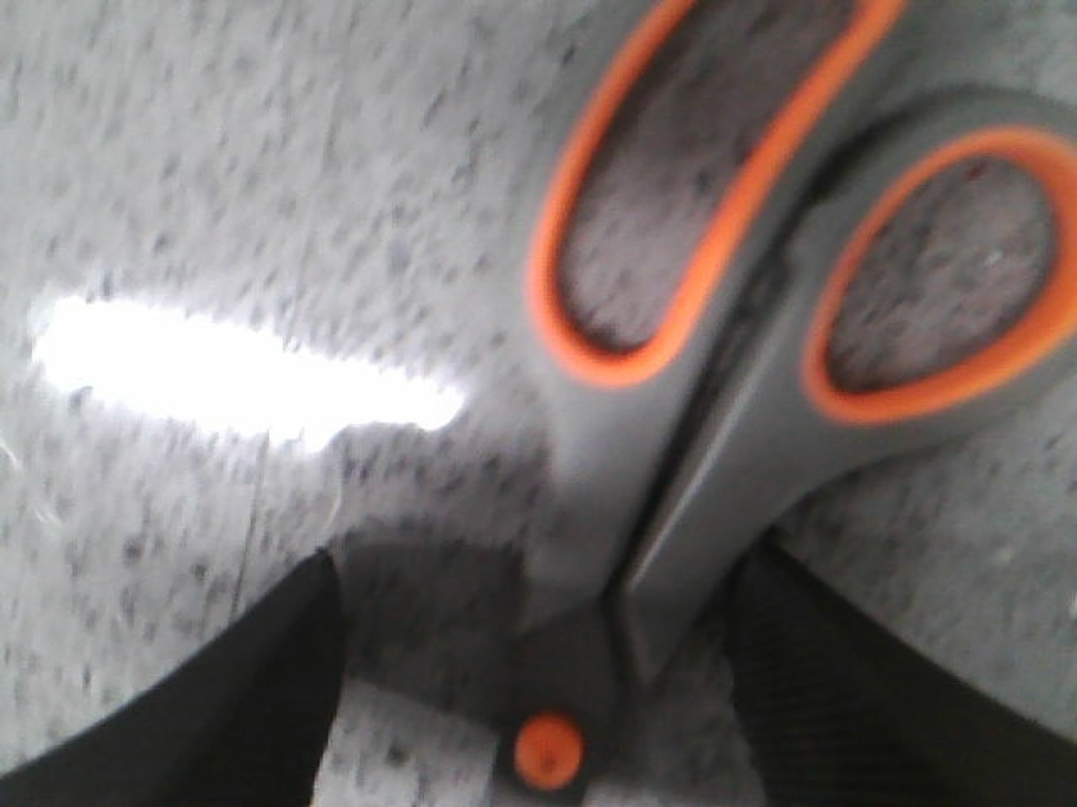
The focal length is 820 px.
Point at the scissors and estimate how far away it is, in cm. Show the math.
Pixel: (675, 469)
Edges: (542, 395), (1010, 412)
Size in the image = sqrt((1010 - 542)**2 + (412 - 395)**2) = 468 px
Physical size ~ 6.3 cm
Distance from the camera = focal length * physical size / size in the image = 820 * 6.3 / 468 = 11.0 cm
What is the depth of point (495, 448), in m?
0.12
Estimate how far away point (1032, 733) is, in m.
0.07
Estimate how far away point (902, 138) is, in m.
0.10
